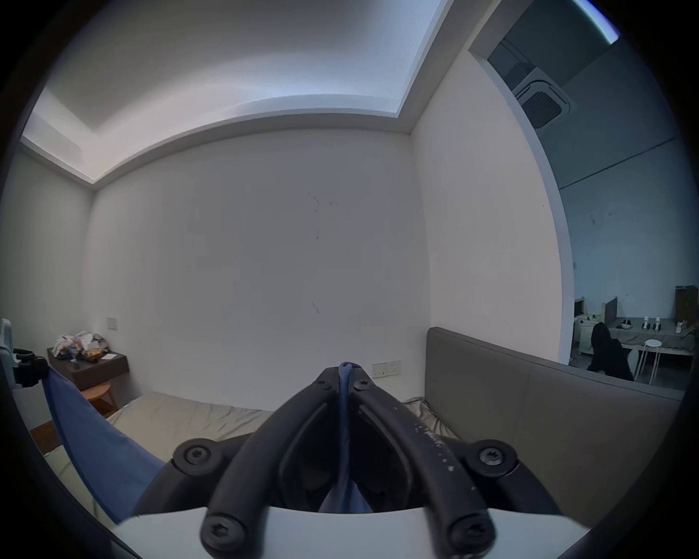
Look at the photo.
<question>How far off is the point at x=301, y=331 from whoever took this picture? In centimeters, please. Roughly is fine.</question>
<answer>110 centimeters or so.</answer>
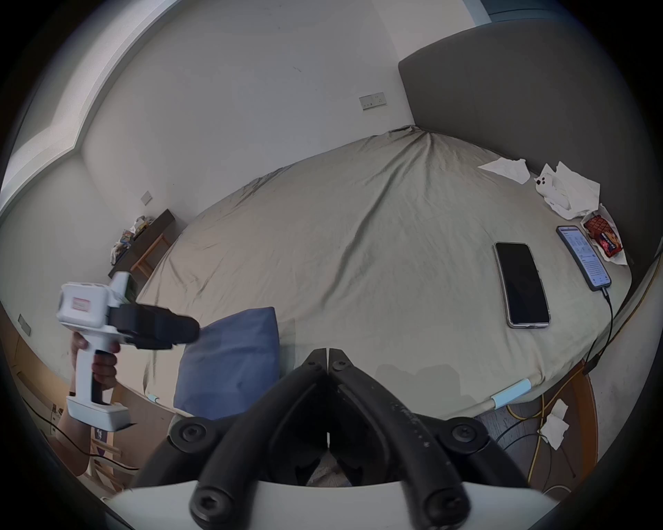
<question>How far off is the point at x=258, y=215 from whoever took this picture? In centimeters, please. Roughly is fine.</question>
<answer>75 centimeters or so.</answer>
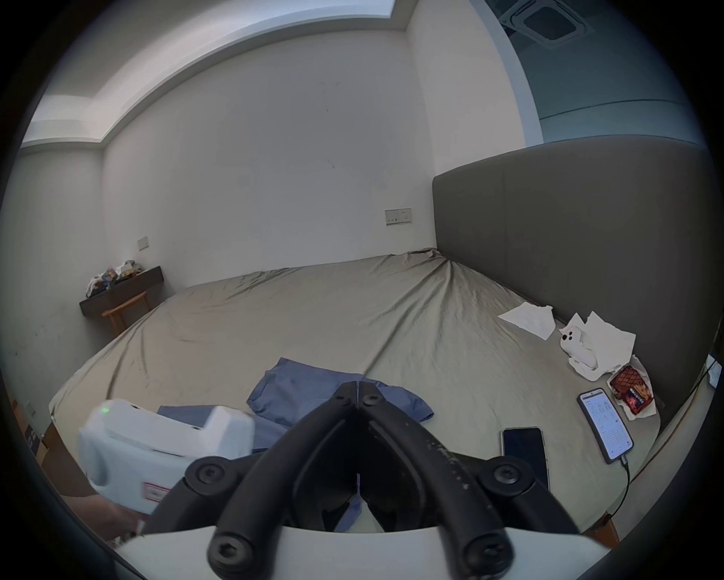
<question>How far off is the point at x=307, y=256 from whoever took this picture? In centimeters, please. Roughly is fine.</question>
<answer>140 centimeters or so.</answer>
